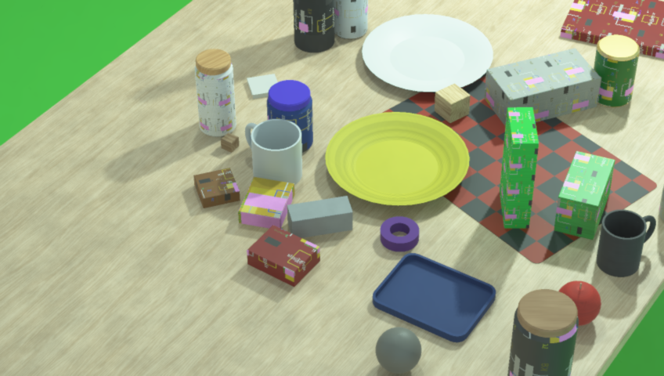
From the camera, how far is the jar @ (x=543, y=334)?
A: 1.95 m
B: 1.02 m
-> A
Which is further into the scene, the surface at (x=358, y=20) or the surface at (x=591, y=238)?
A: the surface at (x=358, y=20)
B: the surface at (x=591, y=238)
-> A
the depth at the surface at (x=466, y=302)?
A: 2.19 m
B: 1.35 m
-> A
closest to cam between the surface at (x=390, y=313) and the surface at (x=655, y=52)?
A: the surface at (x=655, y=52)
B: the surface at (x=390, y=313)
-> B
